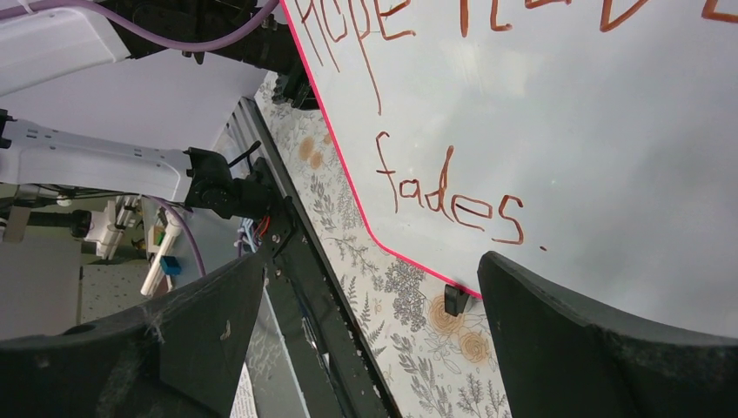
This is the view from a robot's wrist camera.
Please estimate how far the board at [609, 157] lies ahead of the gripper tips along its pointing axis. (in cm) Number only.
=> 5.0
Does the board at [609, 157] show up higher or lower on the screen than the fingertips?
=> higher
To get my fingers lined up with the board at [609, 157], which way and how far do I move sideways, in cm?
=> right: 11.1
